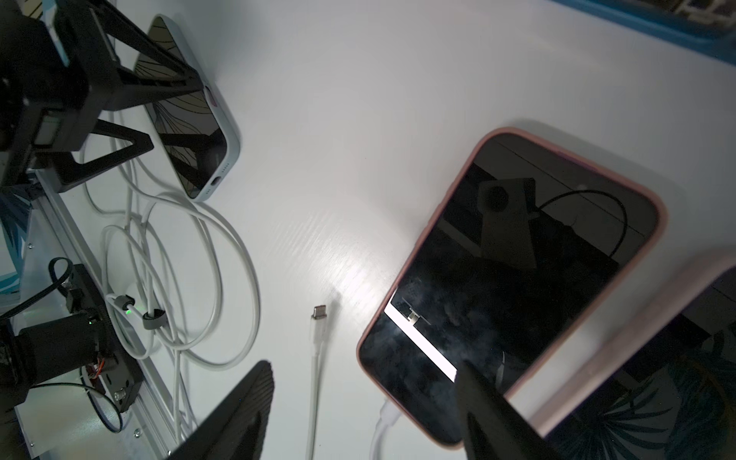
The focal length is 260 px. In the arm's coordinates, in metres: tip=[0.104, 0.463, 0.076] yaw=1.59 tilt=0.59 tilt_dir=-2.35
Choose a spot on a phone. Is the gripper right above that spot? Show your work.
Phone: pixel (540, 227)
Spot straight below the gripper: (405, 318)
Gap right in the image ~ 0.061 m
Gap up in the image ~ 0.050 m
Image right, in the arm's axes = (cos(yaw), sin(yaw)) = (cos(1.59), sin(1.59)) = (-0.019, 1.000)
Image up, in the arm's axes = (-sin(yaw), cos(yaw)) = (-1.000, -0.019)
Move = gap right * image right + gap up * image up = 0.061 * (-0.019, 1.000) + 0.050 * (-1.000, -0.019) = (-0.051, 0.060) m
Target = tip + move = (0.104, 0.463) + (-0.051, 0.060) = (0.053, 0.523) m
Distance to move = sqrt((-0.051)**2 + 0.060**2) = 0.079 m
Lined up (within 0.02 m)? 0.079 >= 0.02, so no
